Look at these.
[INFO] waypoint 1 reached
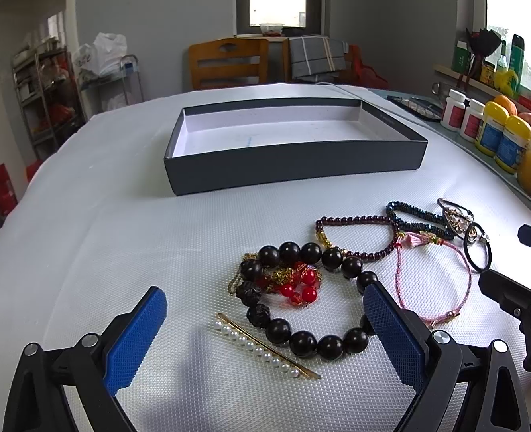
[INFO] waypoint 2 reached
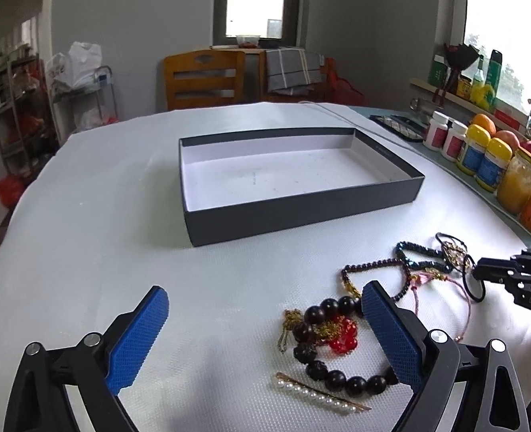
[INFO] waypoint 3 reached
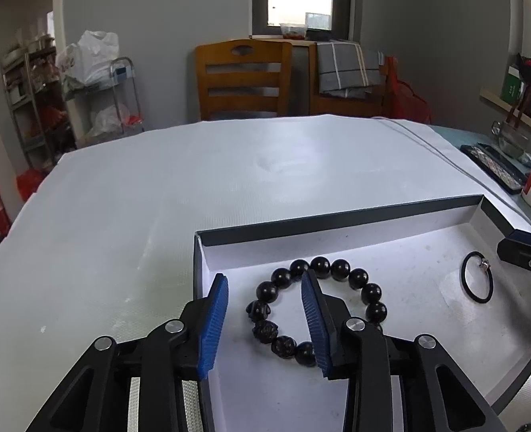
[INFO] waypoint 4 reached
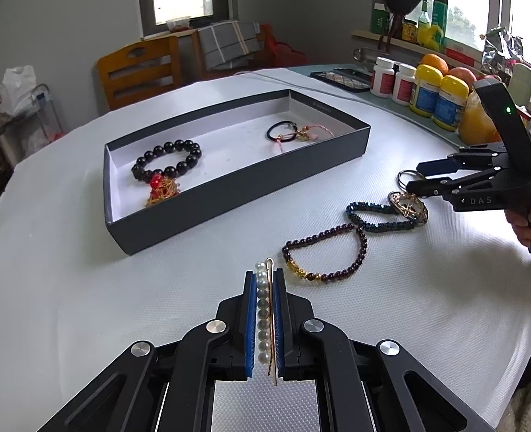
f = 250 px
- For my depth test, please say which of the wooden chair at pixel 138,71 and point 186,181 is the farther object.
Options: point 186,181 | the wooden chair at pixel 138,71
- the wooden chair at pixel 138,71
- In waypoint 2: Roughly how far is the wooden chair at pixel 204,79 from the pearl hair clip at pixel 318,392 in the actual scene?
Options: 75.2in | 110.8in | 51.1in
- 51.1in
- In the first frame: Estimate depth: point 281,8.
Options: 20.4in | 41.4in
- 41.4in
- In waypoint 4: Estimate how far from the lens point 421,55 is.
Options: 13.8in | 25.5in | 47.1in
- 25.5in
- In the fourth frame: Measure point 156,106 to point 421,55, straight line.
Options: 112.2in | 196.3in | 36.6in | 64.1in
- 36.6in
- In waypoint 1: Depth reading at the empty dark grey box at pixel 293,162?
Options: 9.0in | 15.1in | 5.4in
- 9.0in
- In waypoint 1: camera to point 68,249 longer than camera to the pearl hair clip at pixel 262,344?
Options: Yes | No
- Yes
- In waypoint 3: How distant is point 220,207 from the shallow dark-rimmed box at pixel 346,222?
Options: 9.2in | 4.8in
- 4.8in
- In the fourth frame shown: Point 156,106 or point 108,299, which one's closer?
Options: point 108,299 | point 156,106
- point 108,299
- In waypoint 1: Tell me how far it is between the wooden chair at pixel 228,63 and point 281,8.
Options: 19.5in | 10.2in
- 19.5in
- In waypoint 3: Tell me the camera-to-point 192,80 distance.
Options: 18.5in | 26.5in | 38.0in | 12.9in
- 38.0in
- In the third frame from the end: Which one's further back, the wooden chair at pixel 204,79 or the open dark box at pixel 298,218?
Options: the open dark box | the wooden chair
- the wooden chair
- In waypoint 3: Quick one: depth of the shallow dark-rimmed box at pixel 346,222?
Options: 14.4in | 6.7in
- 6.7in
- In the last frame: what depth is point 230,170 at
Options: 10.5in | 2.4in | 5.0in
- 10.5in
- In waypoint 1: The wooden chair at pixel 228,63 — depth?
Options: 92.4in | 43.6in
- 43.6in
